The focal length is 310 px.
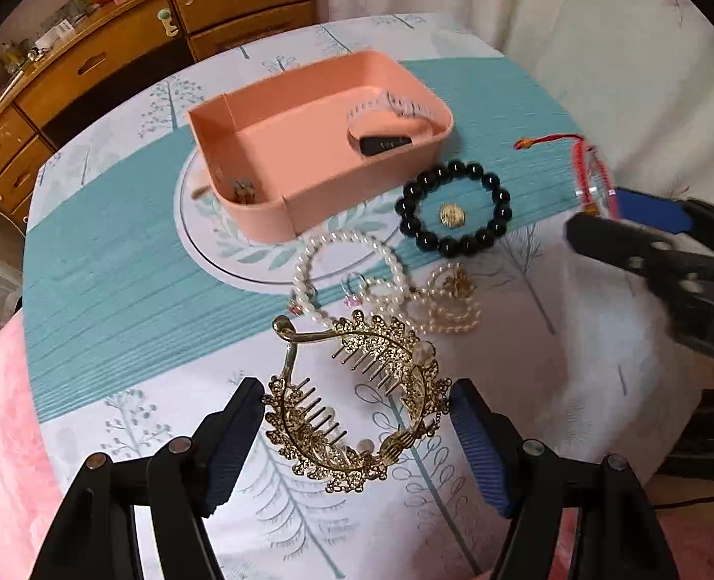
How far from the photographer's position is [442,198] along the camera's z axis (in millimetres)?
228

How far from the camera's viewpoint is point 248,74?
27.5 cm

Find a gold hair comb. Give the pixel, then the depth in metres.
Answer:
[355, 406], 0.184 metres

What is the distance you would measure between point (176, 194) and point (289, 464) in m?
0.23

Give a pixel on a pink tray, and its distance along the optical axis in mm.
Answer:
[342, 191], 195 mm

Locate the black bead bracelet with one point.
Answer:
(416, 223)

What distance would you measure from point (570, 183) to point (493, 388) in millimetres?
214

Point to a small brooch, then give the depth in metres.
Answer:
[245, 192], 0.209 metres

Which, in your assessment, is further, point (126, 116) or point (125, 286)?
point (126, 116)

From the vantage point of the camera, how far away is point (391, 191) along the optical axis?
0.23m

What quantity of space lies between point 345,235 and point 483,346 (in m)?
0.12

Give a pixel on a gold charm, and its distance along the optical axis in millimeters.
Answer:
[452,215], 219 millimeters

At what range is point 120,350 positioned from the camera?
0.613 feet

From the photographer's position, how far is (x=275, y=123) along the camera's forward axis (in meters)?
0.25

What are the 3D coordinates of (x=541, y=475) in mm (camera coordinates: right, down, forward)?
(48, 47, 60)

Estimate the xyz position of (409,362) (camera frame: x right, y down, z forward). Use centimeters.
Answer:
(2.1, 2.9, 12.3)

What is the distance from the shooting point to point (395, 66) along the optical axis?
22.0 centimetres

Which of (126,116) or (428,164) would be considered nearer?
(428,164)

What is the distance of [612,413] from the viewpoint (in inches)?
7.14

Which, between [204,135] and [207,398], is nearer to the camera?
[207,398]

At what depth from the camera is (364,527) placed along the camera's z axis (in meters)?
0.16

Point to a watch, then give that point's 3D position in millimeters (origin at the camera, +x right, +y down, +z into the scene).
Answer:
(393, 106), at (24, -121, 182)

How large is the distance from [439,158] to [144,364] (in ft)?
0.92
